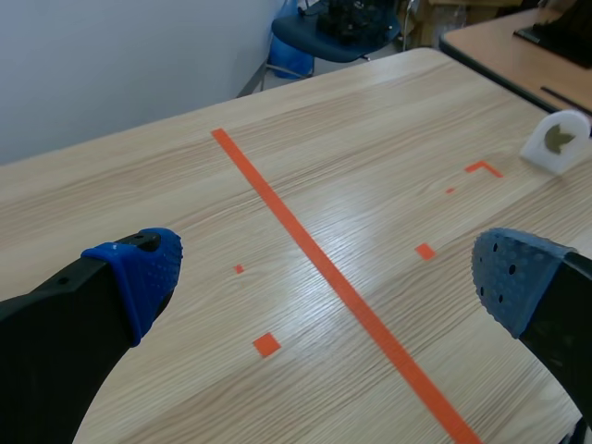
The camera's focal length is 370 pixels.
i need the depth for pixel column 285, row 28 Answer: I'd say 59.2 in.
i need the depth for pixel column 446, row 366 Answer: I'd say 13.6 in.
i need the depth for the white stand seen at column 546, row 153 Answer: I'd say 21.1 in.
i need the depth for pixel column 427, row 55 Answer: I'd say 29.7 in.
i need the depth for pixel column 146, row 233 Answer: I'd say 4.0 in.
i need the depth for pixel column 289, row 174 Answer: I'd say 19.5 in.
